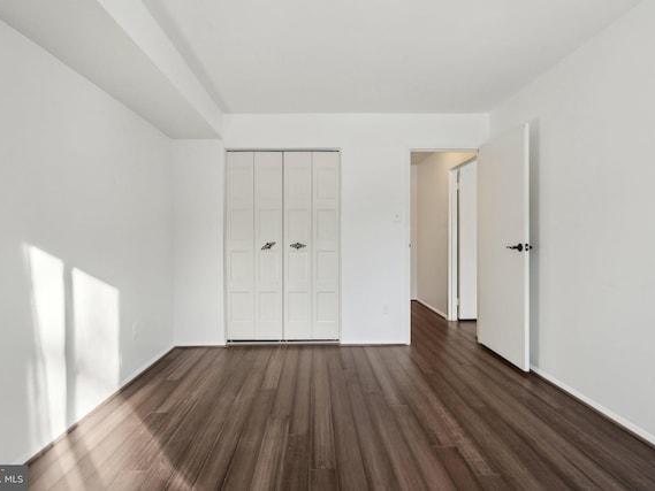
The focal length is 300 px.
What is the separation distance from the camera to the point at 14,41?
55.7 inches

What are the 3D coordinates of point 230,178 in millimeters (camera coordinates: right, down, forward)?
(-1090, -743, 3264)

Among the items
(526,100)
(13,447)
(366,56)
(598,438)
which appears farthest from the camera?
(526,100)

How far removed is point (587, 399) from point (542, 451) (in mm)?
802

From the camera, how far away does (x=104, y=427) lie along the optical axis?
1.80 metres

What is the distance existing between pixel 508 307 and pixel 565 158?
1334mm

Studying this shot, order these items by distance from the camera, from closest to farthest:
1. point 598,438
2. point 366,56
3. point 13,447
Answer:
point 13,447 → point 598,438 → point 366,56

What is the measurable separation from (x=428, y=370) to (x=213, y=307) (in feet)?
7.45

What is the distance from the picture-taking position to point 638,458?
1.63 metres

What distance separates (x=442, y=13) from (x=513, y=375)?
2.78m

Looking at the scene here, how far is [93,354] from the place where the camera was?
6.52ft

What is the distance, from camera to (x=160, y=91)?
82.7 inches

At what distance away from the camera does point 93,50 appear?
63.1 inches

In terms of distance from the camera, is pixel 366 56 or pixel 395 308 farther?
pixel 395 308

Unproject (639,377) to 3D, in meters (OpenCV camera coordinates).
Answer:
(1.84, 0.78, 1.82)

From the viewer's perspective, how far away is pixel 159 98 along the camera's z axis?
2207 mm

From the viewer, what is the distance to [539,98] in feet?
8.59

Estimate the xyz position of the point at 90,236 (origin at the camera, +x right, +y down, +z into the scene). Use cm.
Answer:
(-162, -6, 196)

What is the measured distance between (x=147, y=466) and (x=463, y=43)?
3228 mm

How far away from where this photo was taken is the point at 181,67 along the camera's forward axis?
215 centimetres

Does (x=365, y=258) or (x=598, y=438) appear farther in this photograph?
(x=365, y=258)

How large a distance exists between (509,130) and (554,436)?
8.04 feet

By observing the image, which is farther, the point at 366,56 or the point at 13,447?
the point at 366,56
